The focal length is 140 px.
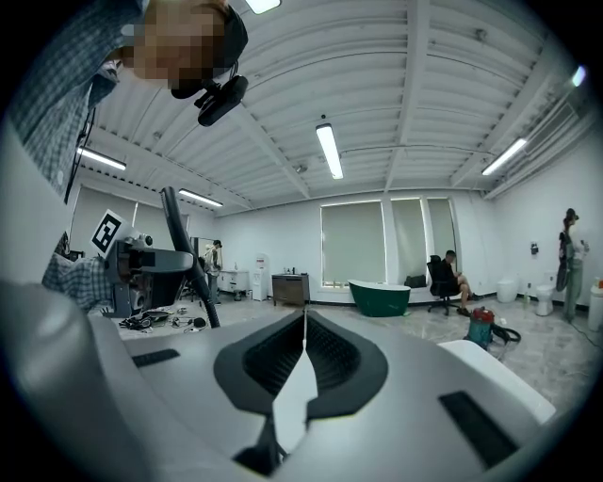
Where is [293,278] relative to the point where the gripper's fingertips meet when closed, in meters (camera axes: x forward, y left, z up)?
(2.997, 0.240, -0.819)

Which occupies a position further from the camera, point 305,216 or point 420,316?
point 305,216

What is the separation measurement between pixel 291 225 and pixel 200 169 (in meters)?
2.56

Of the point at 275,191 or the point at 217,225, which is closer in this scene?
the point at 275,191

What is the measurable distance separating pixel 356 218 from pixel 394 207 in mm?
997

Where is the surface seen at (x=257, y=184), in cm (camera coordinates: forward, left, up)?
(314.4, 111.4, 132.3)

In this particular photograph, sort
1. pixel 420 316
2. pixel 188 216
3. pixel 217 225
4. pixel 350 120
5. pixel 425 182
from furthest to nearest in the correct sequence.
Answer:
pixel 217 225 → pixel 188 216 → pixel 425 182 → pixel 420 316 → pixel 350 120

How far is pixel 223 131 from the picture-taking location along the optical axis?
5.268 feet

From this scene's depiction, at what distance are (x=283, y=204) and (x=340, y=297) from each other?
9.595 ft

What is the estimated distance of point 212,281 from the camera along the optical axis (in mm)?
2824

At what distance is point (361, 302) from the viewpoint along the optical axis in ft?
8.37

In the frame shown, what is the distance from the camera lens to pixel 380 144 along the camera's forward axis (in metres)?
1.92

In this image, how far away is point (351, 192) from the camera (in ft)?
10.46

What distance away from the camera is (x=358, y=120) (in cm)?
153.2

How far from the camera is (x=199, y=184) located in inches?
100.80

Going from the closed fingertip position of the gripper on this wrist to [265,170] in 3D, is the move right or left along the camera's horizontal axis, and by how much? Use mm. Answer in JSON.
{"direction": "left", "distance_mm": 798}

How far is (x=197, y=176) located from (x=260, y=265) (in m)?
2.70

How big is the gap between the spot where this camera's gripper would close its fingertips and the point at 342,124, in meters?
2.33

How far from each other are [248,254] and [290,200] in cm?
207.7

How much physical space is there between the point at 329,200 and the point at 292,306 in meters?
2.85

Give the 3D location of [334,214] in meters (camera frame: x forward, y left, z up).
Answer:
(3.600, -0.794, 0.661)

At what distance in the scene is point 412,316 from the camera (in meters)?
2.06

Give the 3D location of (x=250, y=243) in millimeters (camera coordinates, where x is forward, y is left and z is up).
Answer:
(4153, 1661, -119)

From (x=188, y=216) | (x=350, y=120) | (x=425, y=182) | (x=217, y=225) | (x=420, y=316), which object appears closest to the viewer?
(x=350, y=120)

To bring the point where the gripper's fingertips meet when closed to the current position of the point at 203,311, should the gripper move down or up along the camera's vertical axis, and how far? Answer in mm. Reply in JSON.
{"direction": "down", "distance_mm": 1387}

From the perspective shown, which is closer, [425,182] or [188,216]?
[425,182]

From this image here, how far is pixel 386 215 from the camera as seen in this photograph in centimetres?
314.7
